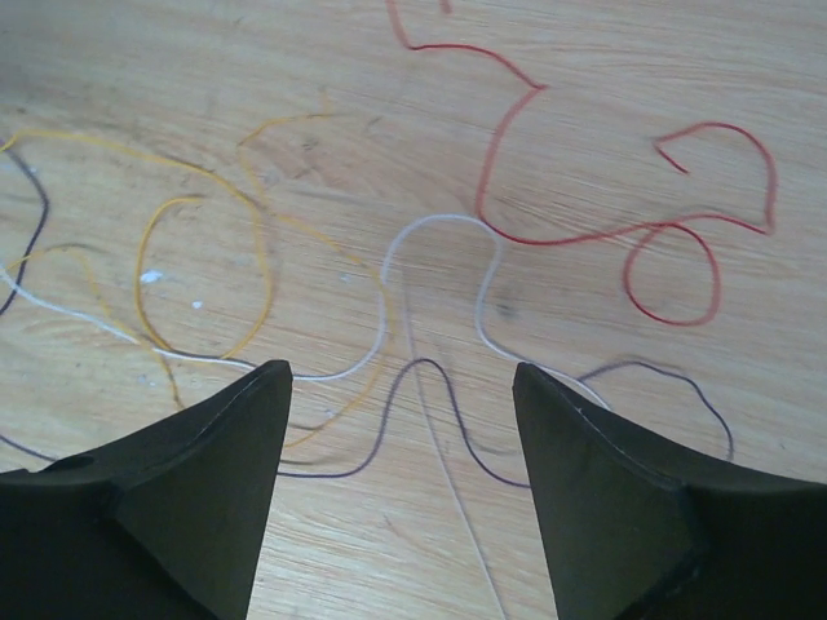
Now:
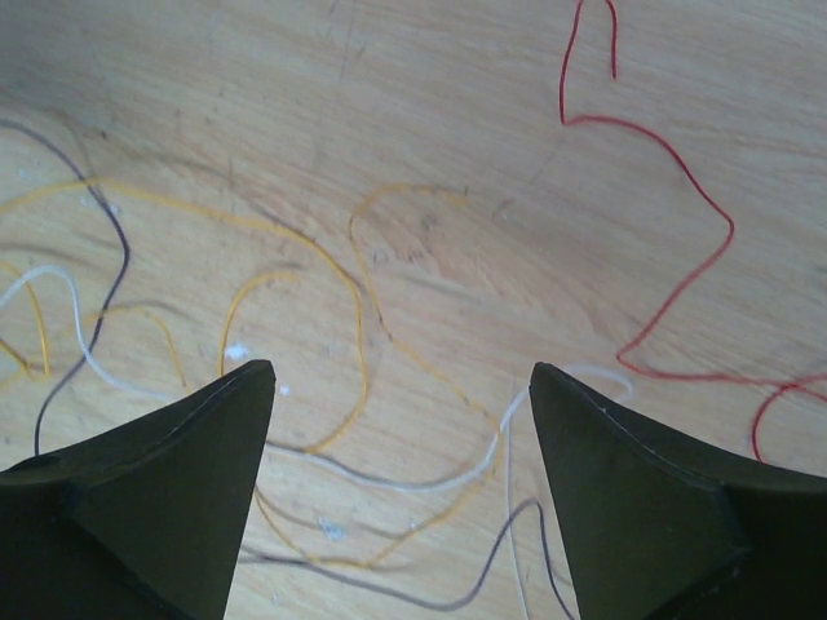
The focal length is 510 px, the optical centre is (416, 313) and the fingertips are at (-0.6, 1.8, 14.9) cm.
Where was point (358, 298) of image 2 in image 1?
[256, 214]
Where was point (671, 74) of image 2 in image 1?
[493, 6]
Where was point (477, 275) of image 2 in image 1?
[358, 182]
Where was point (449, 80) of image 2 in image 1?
[313, 33]
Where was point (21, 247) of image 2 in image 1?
out of view
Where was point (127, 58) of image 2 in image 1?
[42, 49]
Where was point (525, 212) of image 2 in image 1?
[392, 125]
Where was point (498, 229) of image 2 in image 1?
[370, 142]
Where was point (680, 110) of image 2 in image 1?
[506, 32]
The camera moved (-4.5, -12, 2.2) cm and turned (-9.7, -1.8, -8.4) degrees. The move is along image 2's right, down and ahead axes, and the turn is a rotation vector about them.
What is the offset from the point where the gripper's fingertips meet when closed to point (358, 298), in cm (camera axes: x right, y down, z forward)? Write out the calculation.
Match in image 1: (256, 214)
Lens distortion: small
Without the rotation = (256, 214) rotated by (9.7, 1.8, 8.4) degrees = (289, 99)
Disparity in y = 99 - 298 = -199 px
Pixels from centre = 99 - 313 = -214 px
Depth = (focal length · move down - pixels from centre · move ahead) / disparity = (510 · (-12) - (-214) · 2.2) / (-199) = (-6120 - (-470.8)) / (-199) = -5649.2 / (-199) = 28.4 cm
Right of the camera = (x - centre x) · depth / focal length = (358 - 416) · 28.4 / 510 = -3.2 cm
Down from the camera = (y - centre y) · depth / focal length = (298 - 313) · 28.4 / 510 = -0.8 cm
Offset = (right, down, depth) - fingertips = (-3.2, -0.8, 28.4) - (-0.6, 1.8, 14.9) = (-2.6, -2.6, 13.5) cm
If I closed now, would that point be between the fingertips? no
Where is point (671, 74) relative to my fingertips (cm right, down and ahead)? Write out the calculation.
Match in image 1: (493, 6)
Lens distortion: small
Without the rotation = (493, 6) rotated by (9.7, 1.8, 8.4) degrees = (578, -110)
Disparity in y = -110 - 74 = -184 px
Pixels from centre = -110 - 313 = -423 px
Depth = (focal length · move down - pixels from centre · move ahead) / disparity = (510 · (-12) - (-423) · 2.2) / (-184) = (-6120 - (-930.6)) / (-184) = -5189.4 / (-184) = 28.2 cm
Right of the camera ≈ 14.3 cm
Down from the camera ≈ -13.4 cm
Offset = (right, down, depth) - fingertips = (14.3, -13.4, 28.2) - (-0.6, 1.8, 14.9) = (14.9, -15.2, 13.3) cm
If I closed now, would that point be between the fingertips? no
